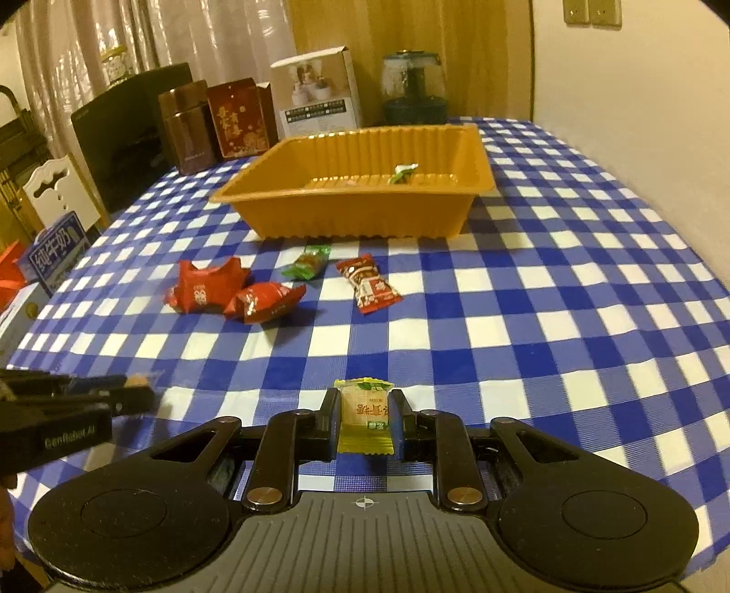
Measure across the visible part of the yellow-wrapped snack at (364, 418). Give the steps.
True size ~ 3.1 cm
Edges: (363, 378), (365, 455)
Size in the image = sqrt((365 - 363)**2 + (455 - 378)**2) = 77 px
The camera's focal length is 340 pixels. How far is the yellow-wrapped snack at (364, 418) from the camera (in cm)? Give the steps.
Distance from the camera = focal length * true size / size in the image = 340 * 3.1 / 77 = 13.7 cm
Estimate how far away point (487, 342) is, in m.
0.214
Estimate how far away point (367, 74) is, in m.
0.571
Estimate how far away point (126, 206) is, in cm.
82.9
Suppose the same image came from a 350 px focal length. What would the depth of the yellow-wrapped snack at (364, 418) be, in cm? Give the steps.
Distance from the camera = focal length * true size / size in the image = 350 * 3.1 / 77 = 14.1 cm
